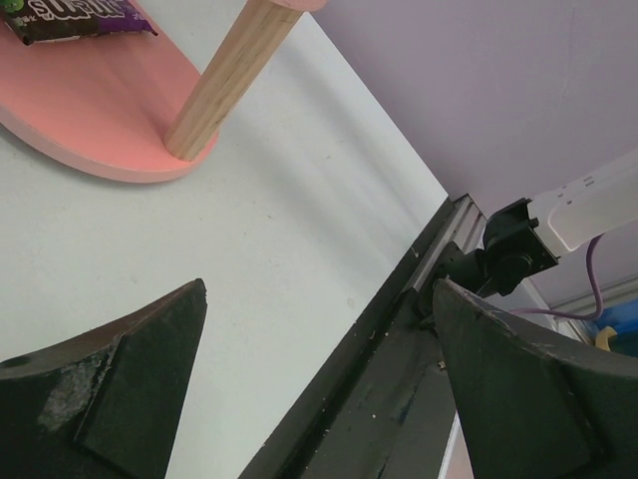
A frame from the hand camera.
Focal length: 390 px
How far forward, along the gripper's axis, is the wooden post from the tips of the jaws? In the pointing direction, the distance still to close between the jaws and the wooden post is 162 mm.
Quick one: lateral offset from the jaws to the wooden post? Measured sideways from the fingers, the position of the wooden post is 31 mm to the left.
